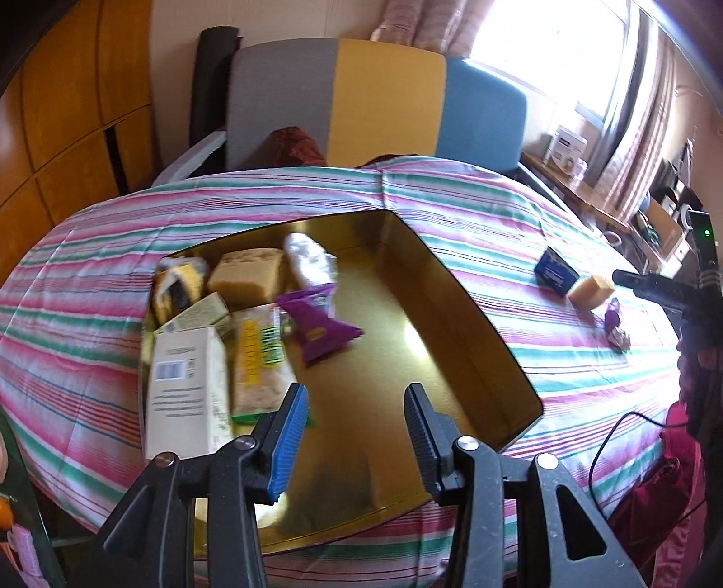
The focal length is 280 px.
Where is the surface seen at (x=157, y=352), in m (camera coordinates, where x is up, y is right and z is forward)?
(-0.028, -0.146, 0.165)

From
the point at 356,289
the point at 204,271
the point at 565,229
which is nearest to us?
the point at 204,271

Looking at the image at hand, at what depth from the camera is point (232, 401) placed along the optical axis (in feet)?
0.63

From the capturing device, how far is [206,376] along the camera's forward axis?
16.1 cm

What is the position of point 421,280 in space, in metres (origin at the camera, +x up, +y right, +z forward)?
(0.038, 0.072, 0.295)

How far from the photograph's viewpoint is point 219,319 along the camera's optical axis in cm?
21.5

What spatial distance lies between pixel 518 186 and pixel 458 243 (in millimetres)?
290

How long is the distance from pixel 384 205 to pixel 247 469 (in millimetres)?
430

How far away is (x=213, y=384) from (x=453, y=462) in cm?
15.7

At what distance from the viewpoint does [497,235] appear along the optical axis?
1.409ft

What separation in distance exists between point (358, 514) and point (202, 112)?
1227 millimetres

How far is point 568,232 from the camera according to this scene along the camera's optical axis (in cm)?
51.0

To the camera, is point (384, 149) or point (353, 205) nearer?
point (353, 205)

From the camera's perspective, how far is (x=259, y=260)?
254mm

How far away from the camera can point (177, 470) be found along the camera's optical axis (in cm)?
5.8

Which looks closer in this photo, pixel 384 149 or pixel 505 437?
pixel 505 437

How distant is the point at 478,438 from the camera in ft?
0.67

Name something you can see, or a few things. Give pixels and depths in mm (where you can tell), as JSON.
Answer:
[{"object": "black cable", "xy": [605, 442]}, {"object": "gold tin tray", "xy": [475, 326], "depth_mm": 232}, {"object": "chair", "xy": [375, 100], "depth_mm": 725}, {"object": "white box", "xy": [185, 385], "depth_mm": 155}, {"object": "purple packet", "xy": [316, 324], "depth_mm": 217}, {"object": "tan cake block", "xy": [246, 274], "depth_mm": 240}]
